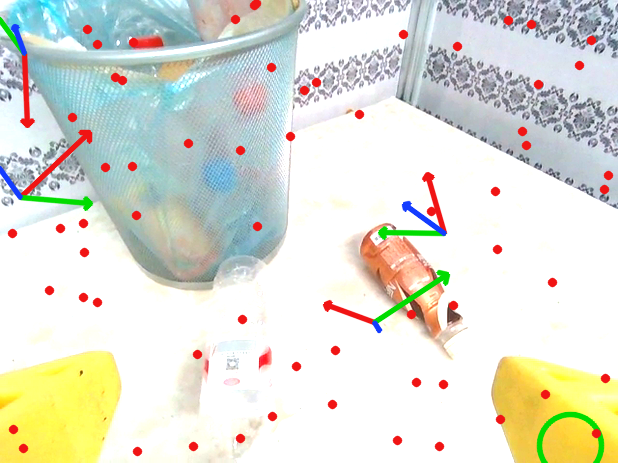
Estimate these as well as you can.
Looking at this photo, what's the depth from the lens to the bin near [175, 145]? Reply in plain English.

297 mm.

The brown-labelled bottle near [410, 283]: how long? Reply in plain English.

Around 163 mm, longest side.

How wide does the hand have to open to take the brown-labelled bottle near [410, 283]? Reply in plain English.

Just about 52 mm.

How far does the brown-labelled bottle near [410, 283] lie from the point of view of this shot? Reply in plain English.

405 mm from the camera.

